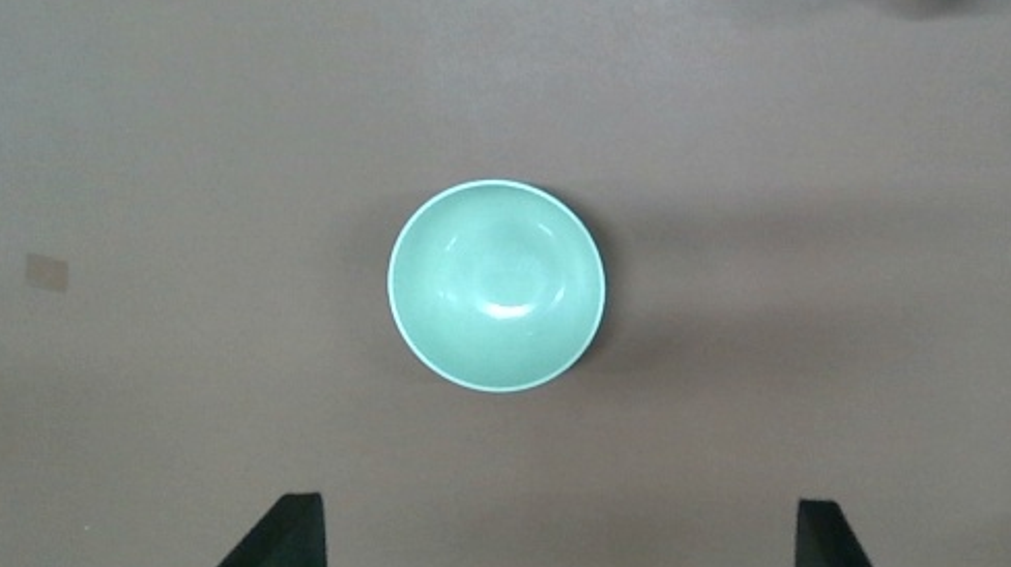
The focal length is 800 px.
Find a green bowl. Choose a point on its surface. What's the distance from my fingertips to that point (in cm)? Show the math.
Where the fingertips would meet: at (567, 516), depth ~ 16.4 cm
Green bowl: at (498, 282), depth ~ 54.4 cm
Ahead = object depth - fingertip depth = 54.4 - 16.4 = 38.0 cm
Right of the fingertips ~ -7.2 cm
Down from the fingertips ~ -2.1 cm
Total distance = sqrt(ahead**2 + right**2 + down**2) = sqrt(38.0**2 + (-7.2)**2 + (-2.1)**2) = 38.7 cm
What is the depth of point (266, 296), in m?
0.557
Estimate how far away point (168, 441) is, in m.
0.576
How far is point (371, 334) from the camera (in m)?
0.561
